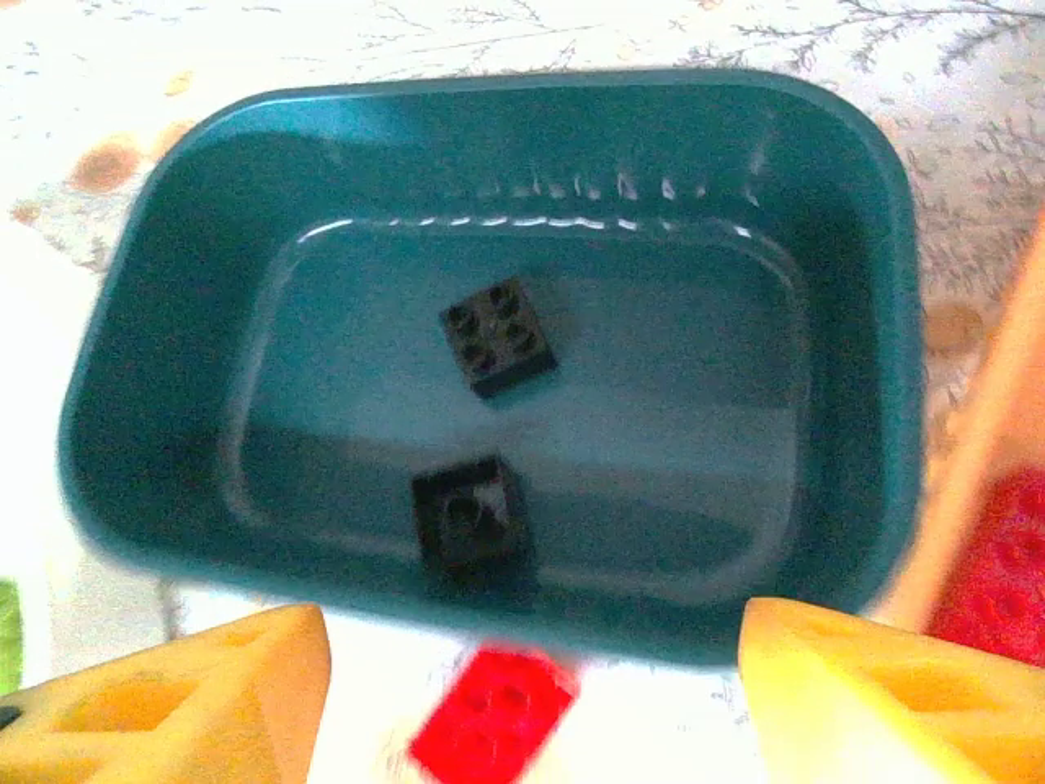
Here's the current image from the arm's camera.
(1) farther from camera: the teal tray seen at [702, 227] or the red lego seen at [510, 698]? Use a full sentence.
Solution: Between the teal tray seen at [702, 227] and the red lego seen at [510, 698], the greater distance from the camera belongs to the teal tray.
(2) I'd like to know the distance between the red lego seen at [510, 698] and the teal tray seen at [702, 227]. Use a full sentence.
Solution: A straight line from the red lego seen at [510, 698] to the teal tray seen at [702, 227] would be 172 mm long.
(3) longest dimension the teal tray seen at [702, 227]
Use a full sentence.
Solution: The object referred to as the teal tray seen at [702, 227] is roughly 243 mm long.
